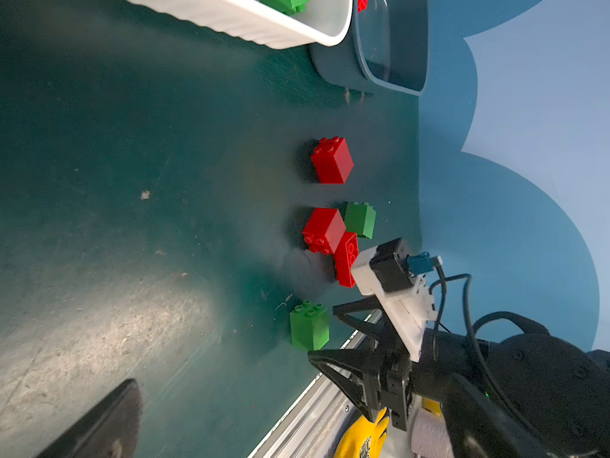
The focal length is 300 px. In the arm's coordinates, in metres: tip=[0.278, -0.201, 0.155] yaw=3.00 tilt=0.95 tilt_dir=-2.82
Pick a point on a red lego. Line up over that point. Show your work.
Red lego: pixel (331, 154)
Going straight down, the gripper lands at: (102, 289)
Offset right in the image ≈ 0.218 m
Offset up in the image ≈ 0.090 m
Image right, in the arm's axes = (cos(yaw), sin(yaw)) = (cos(3.00), sin(3.00)) = (-0.990, 0.141)
Image up, in the arm's axes = (-sin(yaw), cos(yaw)) = (-0.141, -0.990)
Move = offset right × image right + offset up × image up = 0.218 × (-0.990, 0.141) + 0.090 × (-0.141, -0.990) = (-0.229, -0.058) m
New position = tip + move = (0.278, -0.201) + (-0.229, -0.058) = (0.049, -0.259) m
Length of the move = √((-0.229)² + (-0.058)²) = 0.236 m
Lined up already (within 0.02 m)? 0.236 ≥ 0.02, so no
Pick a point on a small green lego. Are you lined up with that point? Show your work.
Small green lego: pixel (307, 318)
Going straight down, the gripper lands at: (102, 289)
Offset right in the image ≈ 0.186 m
Offset up in the image ≈ -0.073 m
Image right, in the arm's axes = (cos(yaw), sin(yaw)) = (cos(3.00), sin(3.00)) = (-0.990, 0.141)
Image up, in the arm's axes = (-sin(yaw), cos(yaw)) = (-0.141, -0.990)
Move = offset right × image right + offset up × image up = 0.186 × (-0.990, 0.141) + (-0.073) × (-0.141, -0.990) = (-0.174, 0.098) m
New position = tip + move = (0.278, -0.201) + (-0.174, 0.098) = (0.104, -0.103) m
Length of the move = √((-0.174)² + 0.098²) = 0.200 m
Lined up (within 0.02 m)? 0.200 ≥ 0.02, so no
